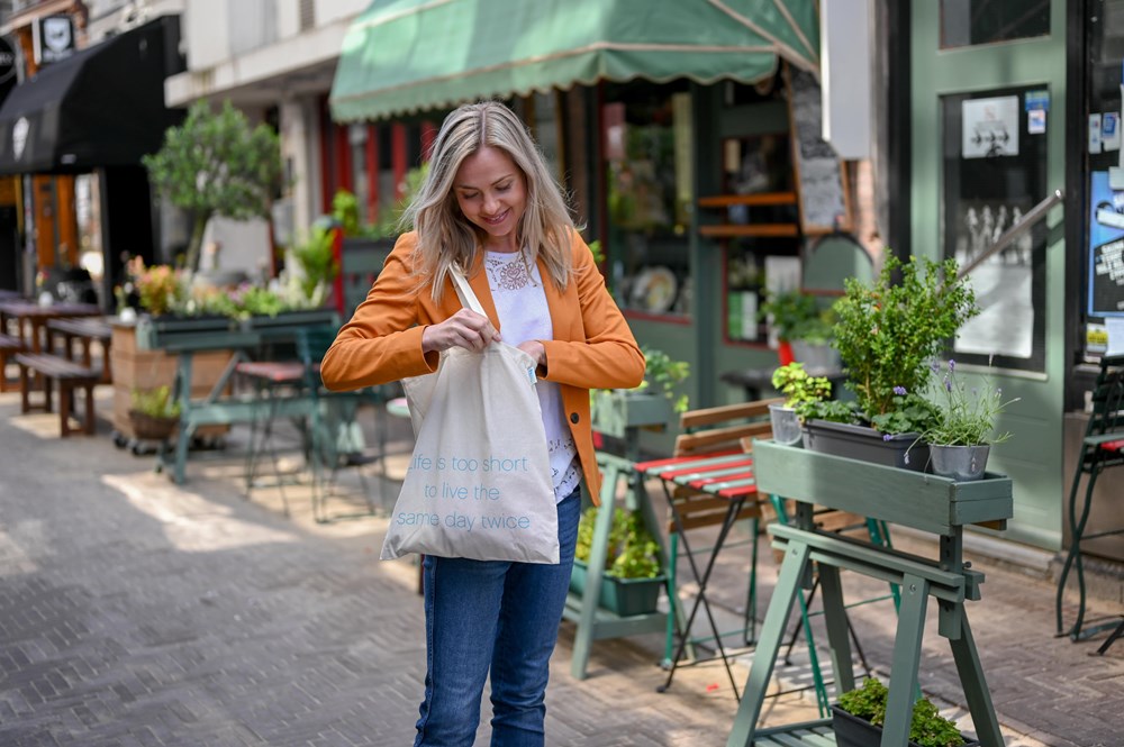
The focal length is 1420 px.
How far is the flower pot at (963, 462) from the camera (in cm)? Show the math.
Edges: (930, 459), (988, 459)
True size ≈ 15.6 cm
Apparent size = 988 - 930 = 58 px
Distance = focal length · true size / apparent size = 1420 · 15.6 / 58 = 381.9 cm
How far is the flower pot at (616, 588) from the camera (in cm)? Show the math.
Edges: (570, 582), (658, 600)
True size ≈ 36.5 cm
Apparent size = √((658 - 570)² + (600 - 582)²) = 90 px
Distance = focal length · true size / apparent size = 1420 · 36.5 / 90 = 575.9 cm
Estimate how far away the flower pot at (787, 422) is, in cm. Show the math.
Edges: (783, 404), (783, 445)
True size ≈ 12.8 cm
Apparent size = 445 - 404 = 41 px
Distance = focal length · true size / apparent size = 1420 · 12.8 / 41 = 443.3 cm
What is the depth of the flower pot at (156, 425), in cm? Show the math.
Edges: (128, 412), (178, 421)
True size ≈ 39.8 cm
Apparent size = √((178 - 128)² + (421 - 412)²) = 51 px
Distance = focal length · true size / apparent size = 1420 · 39.8 / 51 = 1108.2 cm
